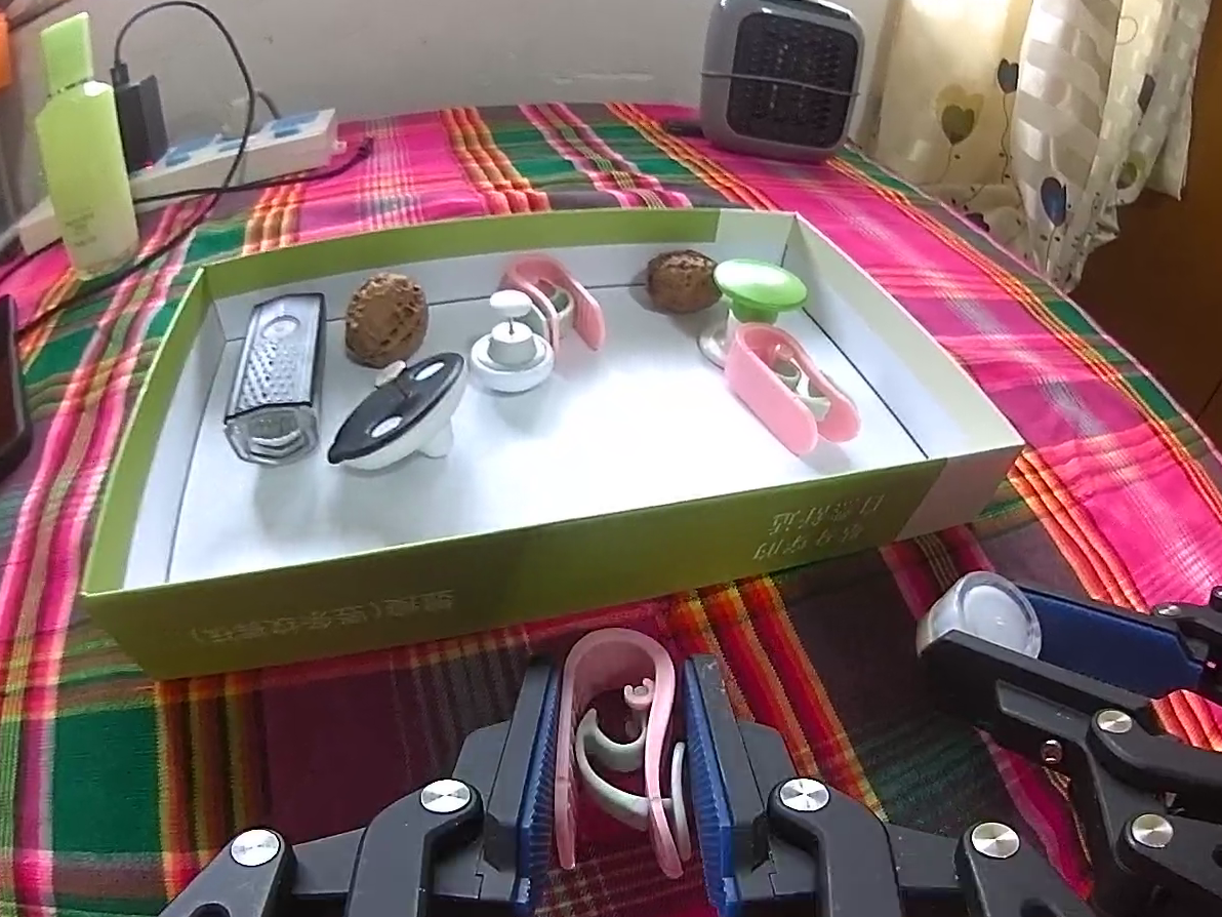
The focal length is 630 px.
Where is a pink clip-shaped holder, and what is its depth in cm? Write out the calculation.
Position in the image: (771, 369)
Edge pixels: (732, 333), (837, 441)
Size in the image = √((837 − 732)² + (441 − 333)²) = 151 px
Real size ≈ 4.8 cm
Depth = focal length × real size / size in the image = 630 × 4.8 / 151 = 20.0 cm
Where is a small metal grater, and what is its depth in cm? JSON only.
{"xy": [270, 421], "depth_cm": 15.4}
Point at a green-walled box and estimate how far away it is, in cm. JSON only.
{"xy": [628, 480], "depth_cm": 17.7}
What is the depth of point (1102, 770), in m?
0.076
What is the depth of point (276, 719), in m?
0.121
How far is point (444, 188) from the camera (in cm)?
31.1
